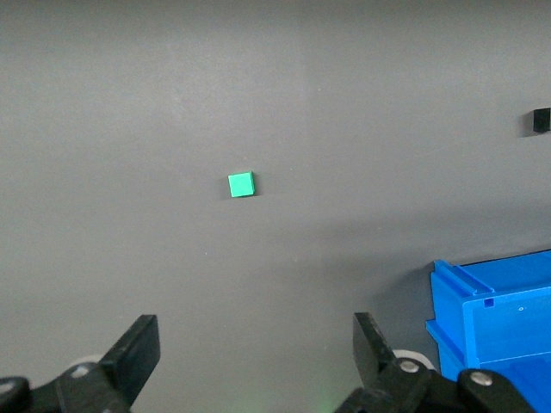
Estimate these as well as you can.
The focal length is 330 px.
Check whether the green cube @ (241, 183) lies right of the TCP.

No.

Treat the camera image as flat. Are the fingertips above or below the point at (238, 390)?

Above.

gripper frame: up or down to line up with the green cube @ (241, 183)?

Up.

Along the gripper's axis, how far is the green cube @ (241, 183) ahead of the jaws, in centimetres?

About 38.1 centimetres.

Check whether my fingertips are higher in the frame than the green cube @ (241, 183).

No.

